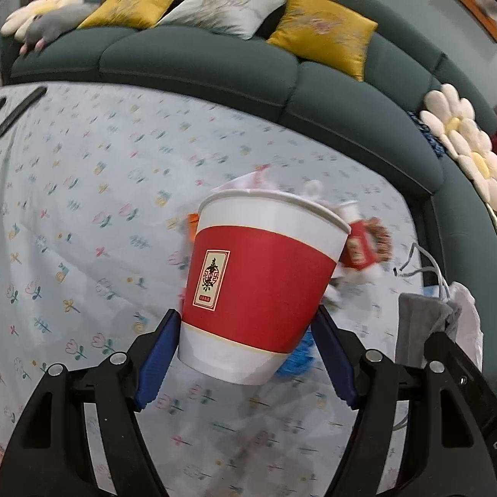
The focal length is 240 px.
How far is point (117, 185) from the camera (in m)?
0.238
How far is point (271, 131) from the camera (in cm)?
34.4
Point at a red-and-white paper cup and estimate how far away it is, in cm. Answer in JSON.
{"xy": [267, 250], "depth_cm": 9.8}
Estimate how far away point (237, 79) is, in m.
0.585
